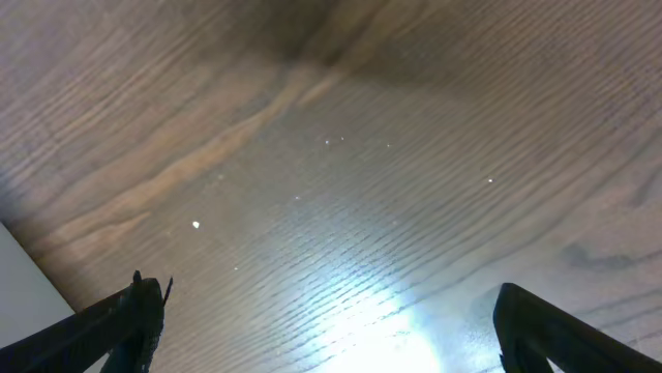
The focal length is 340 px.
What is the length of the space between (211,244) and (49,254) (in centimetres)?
13.7

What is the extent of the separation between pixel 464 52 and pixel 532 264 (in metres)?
0.152

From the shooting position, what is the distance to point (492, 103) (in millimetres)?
221

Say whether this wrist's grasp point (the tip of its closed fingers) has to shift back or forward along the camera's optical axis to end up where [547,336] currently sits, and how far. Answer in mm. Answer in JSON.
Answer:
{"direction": "back", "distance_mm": 22}

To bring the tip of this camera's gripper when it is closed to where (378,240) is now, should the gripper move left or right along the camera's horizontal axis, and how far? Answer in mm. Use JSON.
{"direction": "right", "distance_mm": 36}

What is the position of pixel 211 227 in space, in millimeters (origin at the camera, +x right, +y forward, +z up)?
(-87, 250, -32)

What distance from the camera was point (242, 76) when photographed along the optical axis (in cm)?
23.4

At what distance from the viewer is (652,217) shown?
0.220 m

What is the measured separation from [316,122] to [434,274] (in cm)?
13.6

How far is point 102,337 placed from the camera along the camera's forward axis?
72 mm

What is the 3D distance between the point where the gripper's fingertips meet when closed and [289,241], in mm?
153

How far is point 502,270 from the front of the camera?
0.768ft

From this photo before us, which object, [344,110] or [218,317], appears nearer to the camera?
[344,110]

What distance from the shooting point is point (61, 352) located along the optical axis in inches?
2.42

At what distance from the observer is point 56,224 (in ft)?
0.858

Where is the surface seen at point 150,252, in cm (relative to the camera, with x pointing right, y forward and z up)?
(-13.6, 25.7, -5.2)

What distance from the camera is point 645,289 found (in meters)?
0.227

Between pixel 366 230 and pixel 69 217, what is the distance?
23.0 cm

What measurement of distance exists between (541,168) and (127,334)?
243 mm

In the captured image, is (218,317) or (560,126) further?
(218,317)

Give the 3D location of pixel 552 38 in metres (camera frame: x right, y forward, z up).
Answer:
(0.144, 0.212, 0.093)

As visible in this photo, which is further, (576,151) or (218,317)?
(218,317)

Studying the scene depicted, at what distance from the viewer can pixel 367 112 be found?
229 mm

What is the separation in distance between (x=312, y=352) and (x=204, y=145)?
17.5 centimetres

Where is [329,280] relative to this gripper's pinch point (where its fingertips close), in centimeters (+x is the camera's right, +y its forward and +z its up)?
(0.1, 15.1, -3.5)
